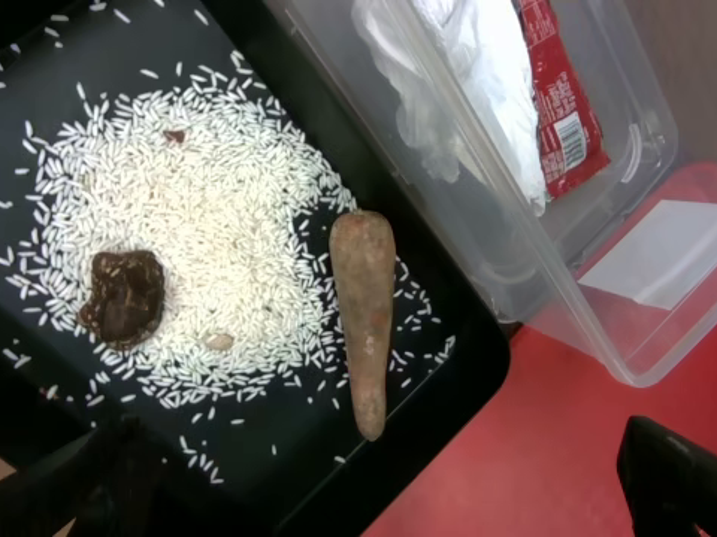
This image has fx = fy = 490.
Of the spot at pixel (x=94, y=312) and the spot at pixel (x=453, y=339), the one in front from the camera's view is the spot at pixel (x=94, y=312).
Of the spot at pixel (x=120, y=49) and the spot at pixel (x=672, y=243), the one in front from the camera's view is the spot at pixel (x=120, y=49).
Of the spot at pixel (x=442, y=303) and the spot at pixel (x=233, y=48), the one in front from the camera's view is the spot at pixel (x=233, y=48).
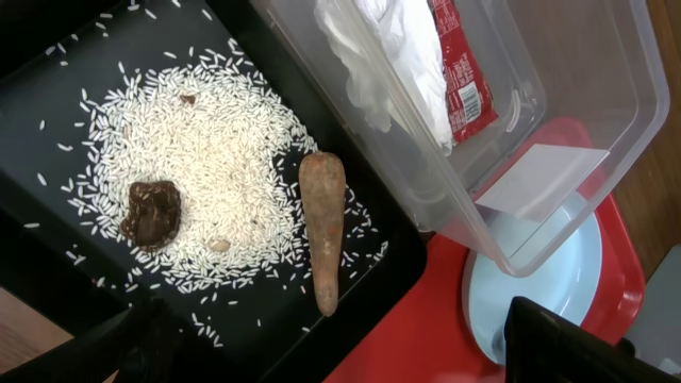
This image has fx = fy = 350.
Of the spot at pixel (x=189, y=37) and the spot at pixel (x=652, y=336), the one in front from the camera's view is the spot at pixel (x=189, y=37).
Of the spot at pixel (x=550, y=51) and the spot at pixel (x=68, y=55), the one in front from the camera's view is the spot at pixel (x=68, y=55).
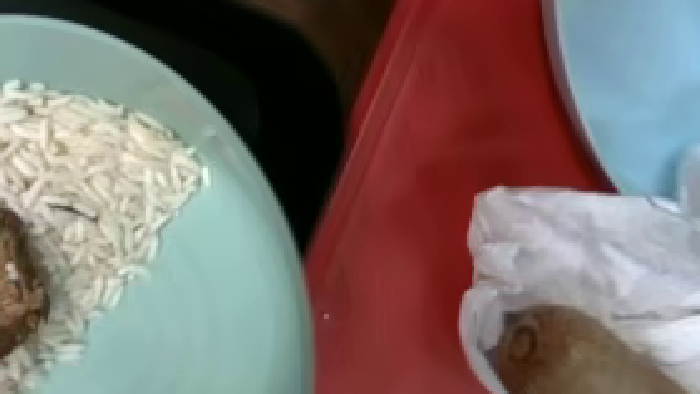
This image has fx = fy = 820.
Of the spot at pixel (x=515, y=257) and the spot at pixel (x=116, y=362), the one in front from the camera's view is the spot at pixel (x=116, y=362).
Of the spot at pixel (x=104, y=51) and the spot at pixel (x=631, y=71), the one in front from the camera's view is the spot at pixel (x=104, y=51).
